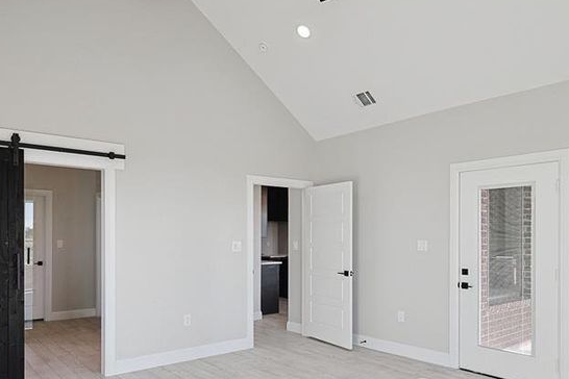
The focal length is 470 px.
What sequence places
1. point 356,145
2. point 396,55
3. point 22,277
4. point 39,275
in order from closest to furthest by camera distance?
1. point 22,277
2. point 396,55
3. point 356,145
4. point 39,275

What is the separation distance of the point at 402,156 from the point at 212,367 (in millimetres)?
3171

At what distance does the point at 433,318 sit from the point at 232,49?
3.87m

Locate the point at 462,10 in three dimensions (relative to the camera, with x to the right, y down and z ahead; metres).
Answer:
(1.47, -1.46, 4.04)

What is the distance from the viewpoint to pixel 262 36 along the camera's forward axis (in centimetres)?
537

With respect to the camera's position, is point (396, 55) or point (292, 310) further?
point (292, 310)

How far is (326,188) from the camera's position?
6.05 m

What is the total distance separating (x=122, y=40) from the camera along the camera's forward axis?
4.86 meters

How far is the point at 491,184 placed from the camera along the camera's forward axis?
464 cm

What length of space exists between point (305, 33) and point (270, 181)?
185 centimetres

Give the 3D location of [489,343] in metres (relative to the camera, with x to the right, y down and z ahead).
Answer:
(2.03, 1.53, 4.52)

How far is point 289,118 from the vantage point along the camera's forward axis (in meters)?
6.34

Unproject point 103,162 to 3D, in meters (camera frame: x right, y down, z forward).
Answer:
(-1.78, -0.25, 4.60)

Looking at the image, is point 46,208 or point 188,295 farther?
point 46,208

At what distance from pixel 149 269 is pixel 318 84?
2.86m

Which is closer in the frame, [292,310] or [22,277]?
[22,277]

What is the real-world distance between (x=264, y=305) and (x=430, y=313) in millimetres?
3505

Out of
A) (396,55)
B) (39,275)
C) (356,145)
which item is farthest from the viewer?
(39,275)

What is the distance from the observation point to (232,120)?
18.8 feet

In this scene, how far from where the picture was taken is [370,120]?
571cm

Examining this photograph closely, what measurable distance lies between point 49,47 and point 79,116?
643mm

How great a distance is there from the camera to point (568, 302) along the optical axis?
13.1ft

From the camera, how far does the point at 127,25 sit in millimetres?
4888
